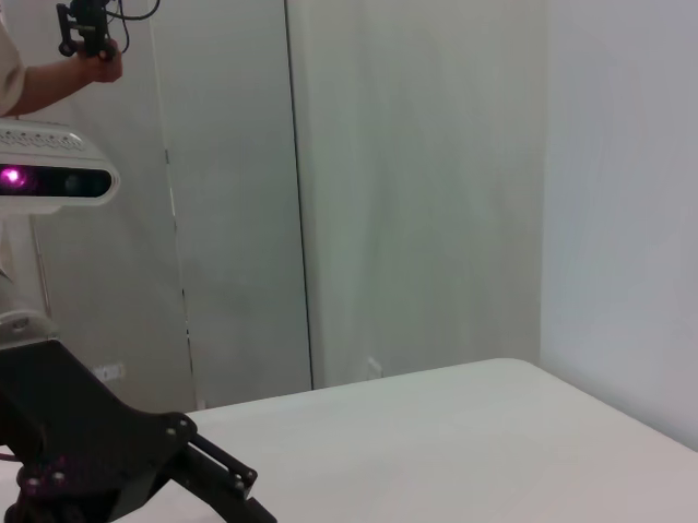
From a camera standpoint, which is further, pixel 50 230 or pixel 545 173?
pixel 50 230

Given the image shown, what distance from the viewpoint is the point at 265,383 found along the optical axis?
216.2 centimetres

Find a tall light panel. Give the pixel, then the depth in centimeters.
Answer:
(415, 185), 129.2 centimeters

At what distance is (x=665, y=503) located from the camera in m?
0.469

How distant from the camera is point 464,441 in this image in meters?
0.571

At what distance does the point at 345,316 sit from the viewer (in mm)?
1794

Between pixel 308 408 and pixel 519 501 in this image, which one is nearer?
pixel 519 501

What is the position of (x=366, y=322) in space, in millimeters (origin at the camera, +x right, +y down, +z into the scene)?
(44, 154, 1658)

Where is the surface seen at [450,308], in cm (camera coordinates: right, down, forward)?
(18.9, 8.8, 122.9)

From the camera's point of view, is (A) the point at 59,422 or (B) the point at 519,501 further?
(B) the point at 519,501

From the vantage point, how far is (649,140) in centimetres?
56.8

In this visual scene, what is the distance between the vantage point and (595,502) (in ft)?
1.563

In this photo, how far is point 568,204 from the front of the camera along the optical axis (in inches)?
26.50

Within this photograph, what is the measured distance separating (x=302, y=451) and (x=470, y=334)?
0.660 meters

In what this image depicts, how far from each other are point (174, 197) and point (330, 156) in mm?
521

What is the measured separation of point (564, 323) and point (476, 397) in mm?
130

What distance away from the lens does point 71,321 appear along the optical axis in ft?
6.399

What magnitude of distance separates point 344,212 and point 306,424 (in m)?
1.103
